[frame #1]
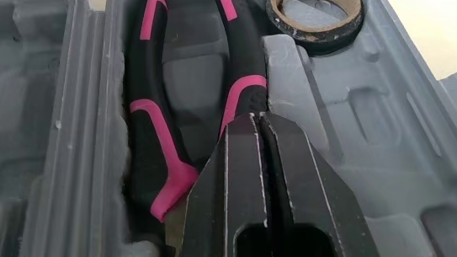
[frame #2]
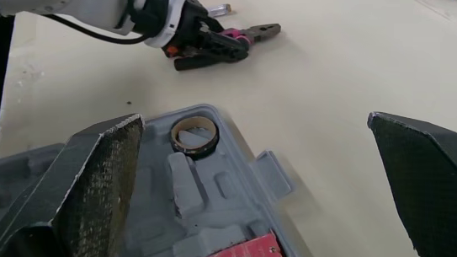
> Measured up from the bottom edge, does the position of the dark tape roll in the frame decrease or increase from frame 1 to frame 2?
decrease
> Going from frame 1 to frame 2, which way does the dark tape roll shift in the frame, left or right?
left
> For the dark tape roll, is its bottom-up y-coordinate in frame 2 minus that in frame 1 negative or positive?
negative
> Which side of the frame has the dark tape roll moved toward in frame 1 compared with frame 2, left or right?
right
